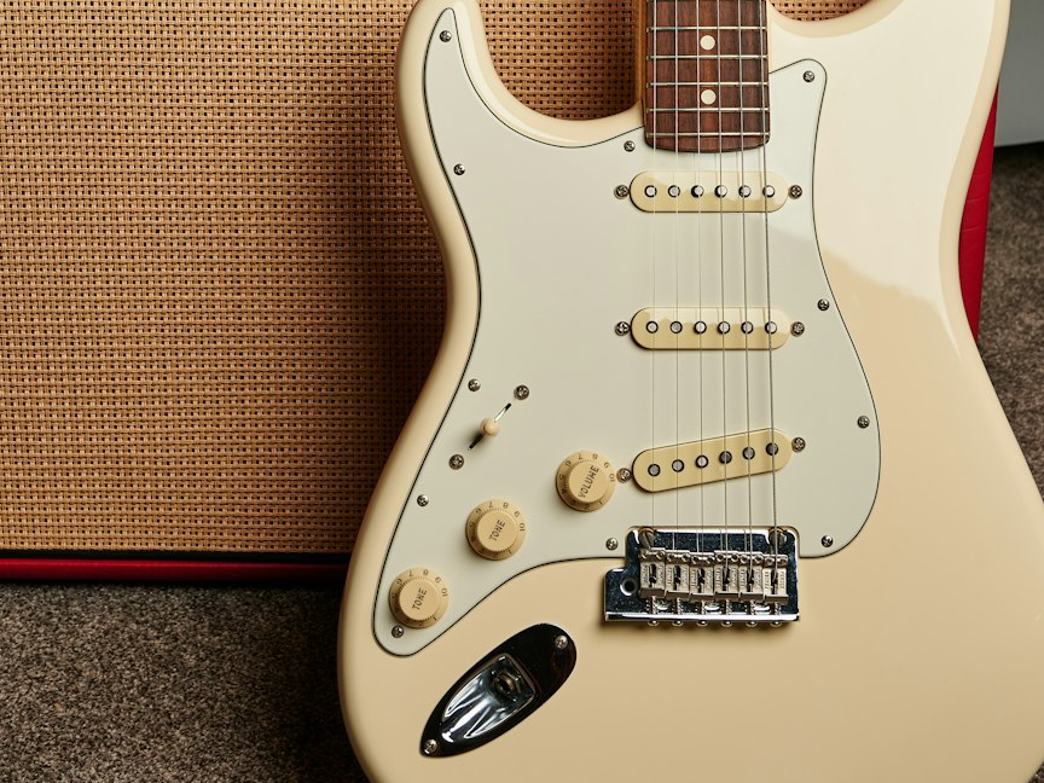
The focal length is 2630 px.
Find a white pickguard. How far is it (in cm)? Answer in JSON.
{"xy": [603, 373], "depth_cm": 118.3}
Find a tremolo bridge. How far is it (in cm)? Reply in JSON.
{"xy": [705, 579], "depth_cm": 116.7}
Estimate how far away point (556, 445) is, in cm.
117.9
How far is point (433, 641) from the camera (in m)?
1.161
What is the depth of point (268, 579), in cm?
136.0
